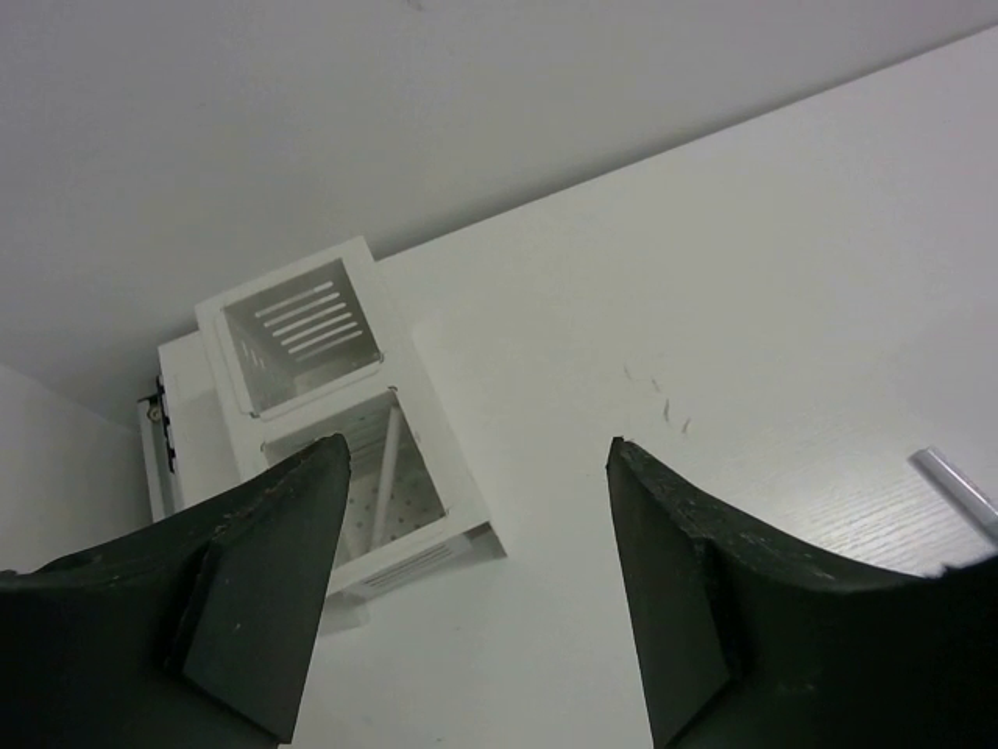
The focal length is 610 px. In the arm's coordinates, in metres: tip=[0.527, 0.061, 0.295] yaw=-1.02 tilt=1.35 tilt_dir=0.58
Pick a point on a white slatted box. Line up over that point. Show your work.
White slatted box: at (314, 358)
Where the gripper would land: (553, 598)
Error right in the image ≈ -0.159 m
Error up in the image ≈ 0.159 m
Image right, in the arm's axes = (cos(yaw), sin(yaw)) = (cos(-1.02), sin(-1.02)) = (0.523, -0.852)
Image up, in the arm's axes = (-sin(yaw), cos(yaw)) = (0.852, 0.523)
Move = error right × image right + error up × image up = -0.159 × (0.523, -0.852) + 0.159 × (0.852, 0.523) = (0.052, 0.219) m
Target = tip + move = (0.527, 0.061) + (0.052, 0.219) = (0.579, 0.280) m
Length of the move = √(0.052² + 0.219²) = 0.225 m
Already lined up (within 0.02 m)? 0.225 ≥ 0.02, so no
